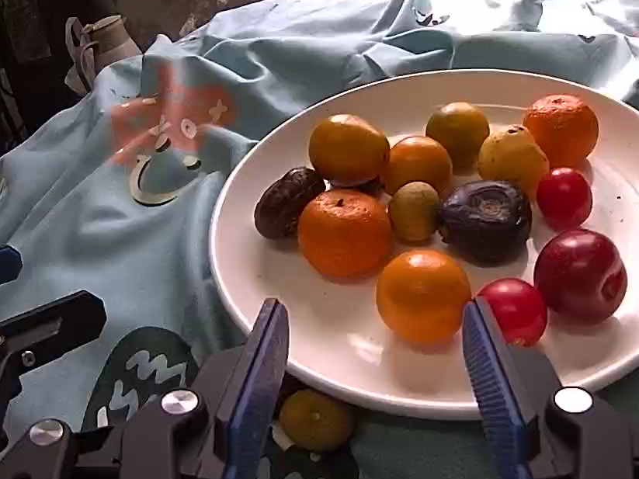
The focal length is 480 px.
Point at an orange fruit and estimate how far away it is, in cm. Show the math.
Location: (425, 296)
Endpoints: (404, 341), (437, 251)
Span in pixels = sqrt((437 - 404)**2 + (341 - 251)**2) = 96 px
True span ~ 3.8 cm
Depth = focal length * true span / span in pixels = 480 * 3.8 / 96 = 19.0 cm
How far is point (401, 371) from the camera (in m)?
0.183
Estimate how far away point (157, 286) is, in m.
0.245
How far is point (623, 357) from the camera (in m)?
0.143
